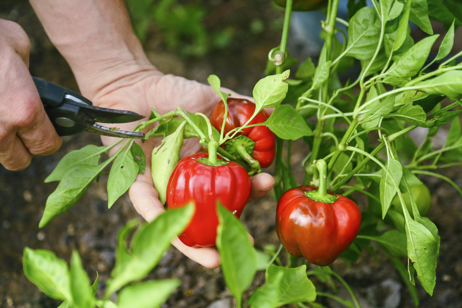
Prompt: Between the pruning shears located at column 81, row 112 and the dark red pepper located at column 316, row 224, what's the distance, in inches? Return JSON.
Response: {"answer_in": 9}

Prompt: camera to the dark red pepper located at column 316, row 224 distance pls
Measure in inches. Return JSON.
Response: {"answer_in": 15}

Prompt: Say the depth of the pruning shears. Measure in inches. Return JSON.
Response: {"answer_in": 16}

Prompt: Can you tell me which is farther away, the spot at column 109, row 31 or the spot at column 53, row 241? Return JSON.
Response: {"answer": "spot at column 53, row 241"}

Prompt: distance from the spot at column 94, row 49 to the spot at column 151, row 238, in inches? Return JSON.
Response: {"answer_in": 16}

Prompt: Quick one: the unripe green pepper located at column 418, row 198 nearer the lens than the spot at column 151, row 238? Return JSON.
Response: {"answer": false}

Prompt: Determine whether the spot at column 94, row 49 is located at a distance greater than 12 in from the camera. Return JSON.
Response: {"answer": true}

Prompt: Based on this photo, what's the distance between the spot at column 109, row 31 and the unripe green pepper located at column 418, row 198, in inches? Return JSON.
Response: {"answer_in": 17}

